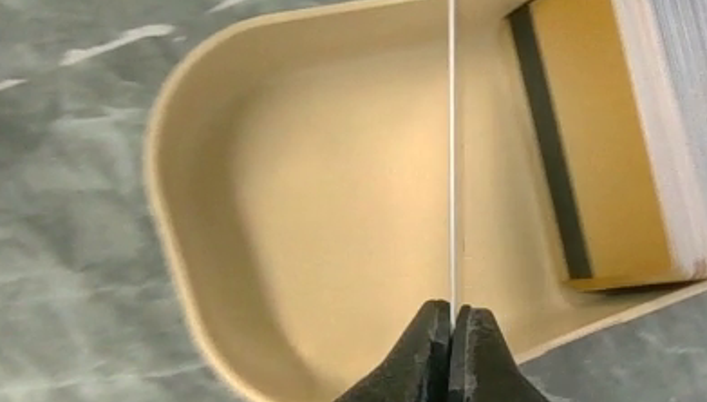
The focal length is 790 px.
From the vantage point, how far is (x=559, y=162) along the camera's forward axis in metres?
0.238

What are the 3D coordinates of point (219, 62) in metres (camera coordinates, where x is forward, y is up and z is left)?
(0.199, 0.033, 0.031)

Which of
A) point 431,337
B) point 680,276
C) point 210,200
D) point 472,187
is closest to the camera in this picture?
point 431,337

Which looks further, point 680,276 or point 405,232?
point 405,232

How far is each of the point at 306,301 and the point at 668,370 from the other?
5.06 inches

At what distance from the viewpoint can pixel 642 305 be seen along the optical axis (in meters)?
0.221

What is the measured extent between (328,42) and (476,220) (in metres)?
0.072

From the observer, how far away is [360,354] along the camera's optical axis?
0.233m

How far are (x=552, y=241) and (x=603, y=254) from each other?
26mm

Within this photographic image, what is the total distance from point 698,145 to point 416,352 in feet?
0.423

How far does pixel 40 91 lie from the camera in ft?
0.744

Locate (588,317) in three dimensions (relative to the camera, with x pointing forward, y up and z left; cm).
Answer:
(23.1, -3.6, -7.2)

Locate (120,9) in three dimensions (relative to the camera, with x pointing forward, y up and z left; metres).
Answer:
(0.234, 0.053, 0.063)

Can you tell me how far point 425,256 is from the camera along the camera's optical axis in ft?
0.792

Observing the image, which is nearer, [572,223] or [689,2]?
[689,2]

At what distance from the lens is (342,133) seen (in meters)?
0.240

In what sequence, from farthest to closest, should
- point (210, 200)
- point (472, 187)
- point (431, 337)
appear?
point (472, 187), point (210, 200), point (431, 337)

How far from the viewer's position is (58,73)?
22.8 centimetres

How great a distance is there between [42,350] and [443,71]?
0.449ft

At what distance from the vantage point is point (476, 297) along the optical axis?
24.3 cm

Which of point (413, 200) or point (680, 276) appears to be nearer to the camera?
point (680, 276)

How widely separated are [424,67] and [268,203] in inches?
2.49

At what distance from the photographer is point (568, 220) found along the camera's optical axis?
238 millimetres
